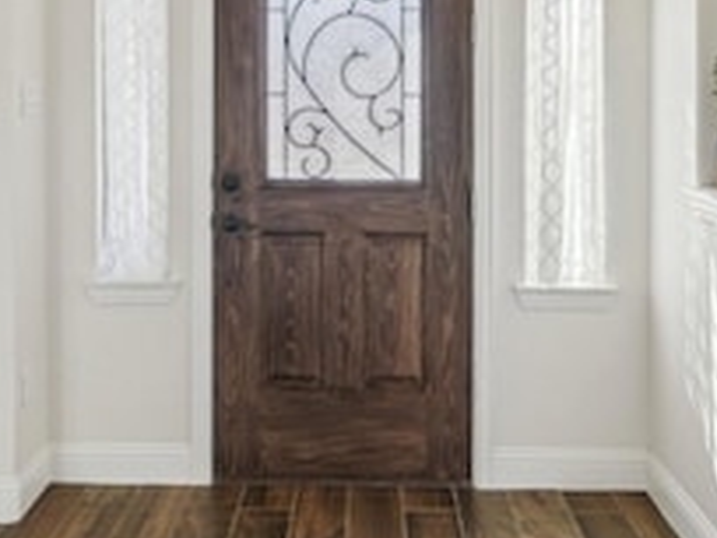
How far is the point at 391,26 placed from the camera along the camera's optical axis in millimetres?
3772

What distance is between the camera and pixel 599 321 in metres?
3.86

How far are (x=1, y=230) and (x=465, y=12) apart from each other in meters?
1.64

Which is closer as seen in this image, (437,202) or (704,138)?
(704,138)

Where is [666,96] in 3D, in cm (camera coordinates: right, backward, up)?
(97, -357, 55)

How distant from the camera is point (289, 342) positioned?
154 inches

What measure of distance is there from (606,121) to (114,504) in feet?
6.66

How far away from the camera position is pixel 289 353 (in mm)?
3922

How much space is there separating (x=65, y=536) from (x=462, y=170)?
168cm

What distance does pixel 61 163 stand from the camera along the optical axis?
3.82 m

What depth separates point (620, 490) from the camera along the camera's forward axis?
12.7ft

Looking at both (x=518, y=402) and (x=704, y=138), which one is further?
(x=518, y=402)

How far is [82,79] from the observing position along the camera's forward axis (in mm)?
3773

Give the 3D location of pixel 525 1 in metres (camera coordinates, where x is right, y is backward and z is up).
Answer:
(0.56, -3.73, 0.89)

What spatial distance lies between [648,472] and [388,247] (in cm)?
112

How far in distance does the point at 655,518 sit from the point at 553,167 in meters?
1.15

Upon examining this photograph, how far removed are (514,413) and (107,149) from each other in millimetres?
1637

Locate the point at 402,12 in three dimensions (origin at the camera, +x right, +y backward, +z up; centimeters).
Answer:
(15, -377, 87)

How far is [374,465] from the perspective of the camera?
13.0 feet

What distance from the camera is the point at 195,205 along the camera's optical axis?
3836mm
